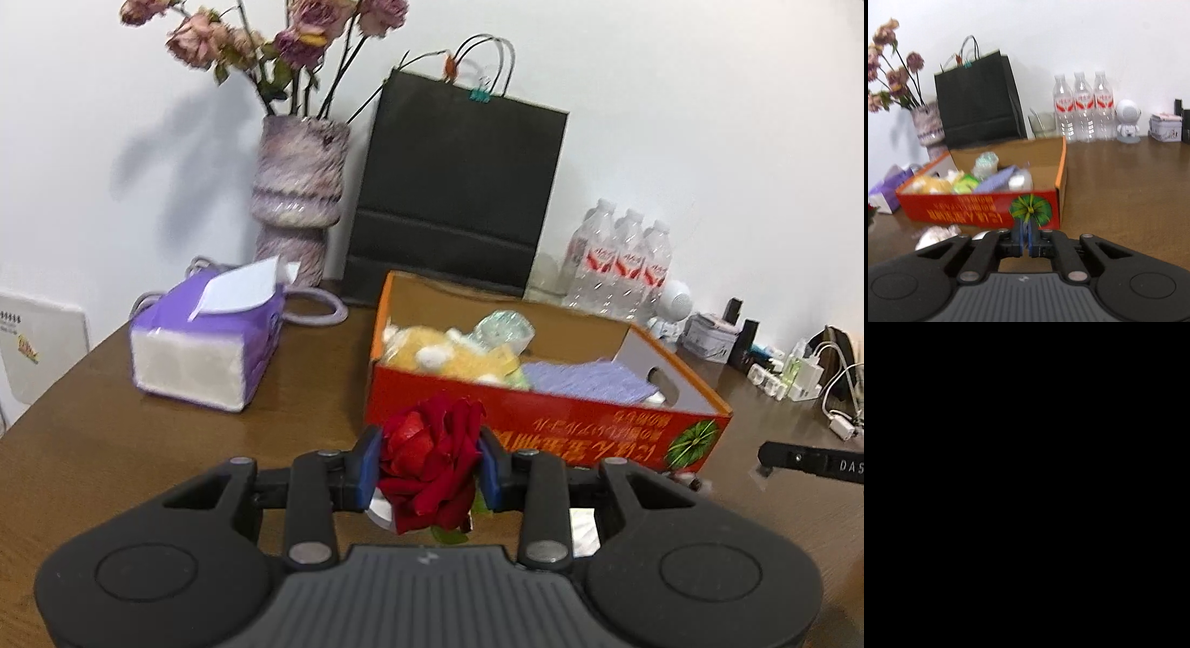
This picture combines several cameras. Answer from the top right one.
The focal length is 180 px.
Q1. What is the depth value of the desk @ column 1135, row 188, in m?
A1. ~0.291m

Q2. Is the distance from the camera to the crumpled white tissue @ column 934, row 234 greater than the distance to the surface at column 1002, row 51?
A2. no

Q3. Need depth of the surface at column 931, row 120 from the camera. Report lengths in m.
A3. ~0.561m

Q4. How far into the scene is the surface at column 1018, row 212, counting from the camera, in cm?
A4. ~23.7cm

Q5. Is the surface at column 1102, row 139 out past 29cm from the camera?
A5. yes

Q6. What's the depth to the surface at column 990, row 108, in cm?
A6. ~50.9cm

